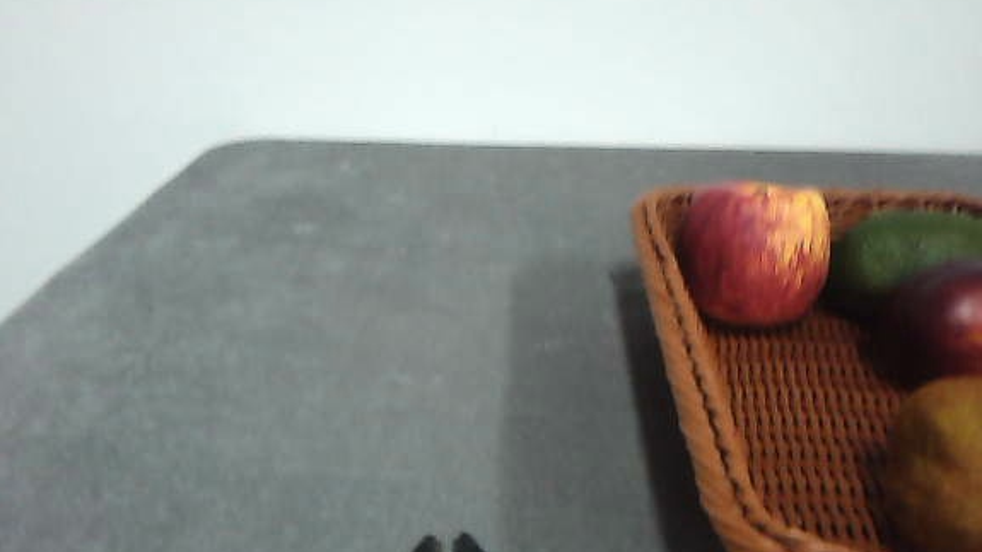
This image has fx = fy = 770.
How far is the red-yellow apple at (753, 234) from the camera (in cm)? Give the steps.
Physical size ≈ 6.8 cm
Edge pixels: (753, 182), (753, 325)
Apparent size = 325 - 182 = 143 px
Distance = focal length * physical size / apparent size = 770 * 6.8 / 143 = 36.6 cm
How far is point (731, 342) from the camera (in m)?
0.383
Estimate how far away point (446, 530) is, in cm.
29.1
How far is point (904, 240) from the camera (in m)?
0.371
